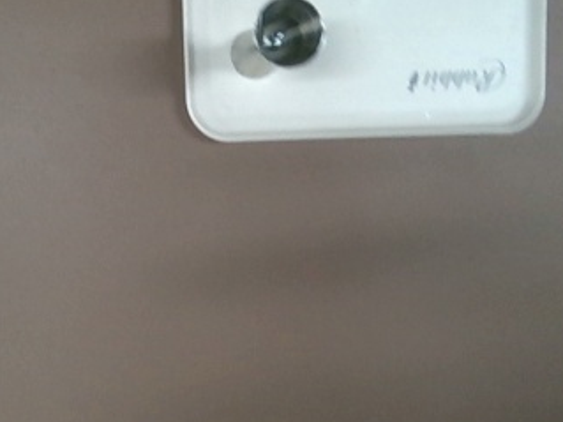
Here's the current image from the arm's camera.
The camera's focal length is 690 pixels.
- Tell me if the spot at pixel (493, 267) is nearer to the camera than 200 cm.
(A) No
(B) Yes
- B
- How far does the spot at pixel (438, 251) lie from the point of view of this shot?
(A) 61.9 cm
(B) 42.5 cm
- A
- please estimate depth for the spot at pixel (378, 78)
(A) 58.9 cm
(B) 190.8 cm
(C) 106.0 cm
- A
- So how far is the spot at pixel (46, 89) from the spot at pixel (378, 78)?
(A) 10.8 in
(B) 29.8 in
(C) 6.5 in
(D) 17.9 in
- A
